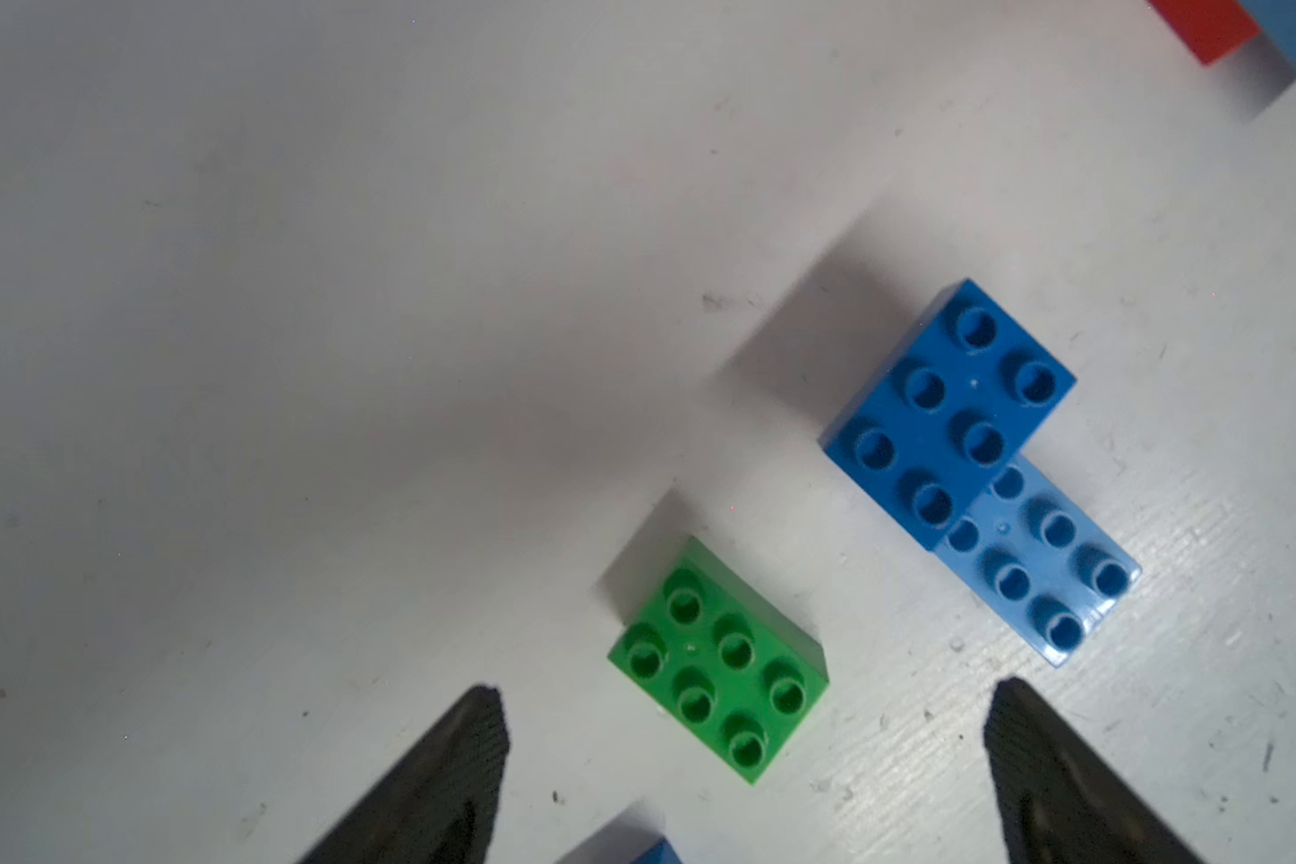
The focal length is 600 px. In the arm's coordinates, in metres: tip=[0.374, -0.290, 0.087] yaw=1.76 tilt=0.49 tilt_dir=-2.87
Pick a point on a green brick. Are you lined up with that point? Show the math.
Green brick: at (718, 659)
Where the gripper would land: (751, 563)
Error right in the image ≈ -0.007 m
Error up in the image ≈ -0.016 m
Image right, in the arm's axes = (cos(yaw), sin(yaw)) = (cos(1.76), sin(1.76)) = (-0.188, 0.982)
Image up, in the arm's axes = (-sin(yaw), cos(yaw)) = (-0.982, -0.188)
Move = error right · image right + error up · image up = -0.007 · (-0.188, 0.982) + (-0.016) · (-0.982, -0.188) = (0.017, -0.004) m
New position = tip + move = (0.374, -0.290) + (0.017, -0.004) = (0.391, -0.294) m
Distance to move = √(0.017² + (-0.004)²) = 0.017 m
Lined up (within 0.02 m)? 0.017 < 0.02, so yes
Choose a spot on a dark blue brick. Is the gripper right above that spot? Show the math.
Dark blue brick: at (949, 408)
Where the gripper would land: (751, 563)
Error right in the image ≈ 0.045 m
Error up in the image ≈ 0.042 m
Image right, in the arm's axes = (cos(yaw), sin(yaw)) = (cos(1.76), sin(1.76)) = (-0.188, 0.982)
Image up, in the arm's axes = (-sin(yaw), cos(yaw)) = (-0.982, -0.188)
Move = error right · image right + error up · image up = 0.045 · (-0.188, 0.982) + 0.042 · (-0.982, -0.188) = (-0.050, 0.036) m
New position = tip + move = (0.374, -0.290) + (-0.050, 0.036) = (0.324, -0.254) m
Distance to move = √((-0.050)² + 0.036²) = 0.062 m
Lined up (within 0.02 m)? 0.062 ≥ 0.02, so no
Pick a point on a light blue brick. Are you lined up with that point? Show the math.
Light blue brick: at (1045, 568)
Where the gripper would land: (751, 563)
Error right in the image ≈ 0.073 m
Error up in the image ≈ 0.005 m
Image right, in the arm's axes = (cos(yaw), sin(yaw)) = (cos(1.76), sin(1.76)) = (-0.188, 0.982)
Image up, in the arm's axes = (-sin(yaw), cos(yaw)) = (-0.982, -0.188)
Move = error right · image right + error up · image up = 0.073 · (-0.188, 0.982) + 0.005 · (-0.982, -0.188) = (-0.019, 0.071) m
New position = tip + move = (0.374, -0.290) + (-0.019, 0.071) = (0.355, -0.219) m
Distance to move = √((-0.019)² + 0.071²) = 0.073 m
Lined up (within 0.02 m)? 0.073 ≥ 0.02, so no
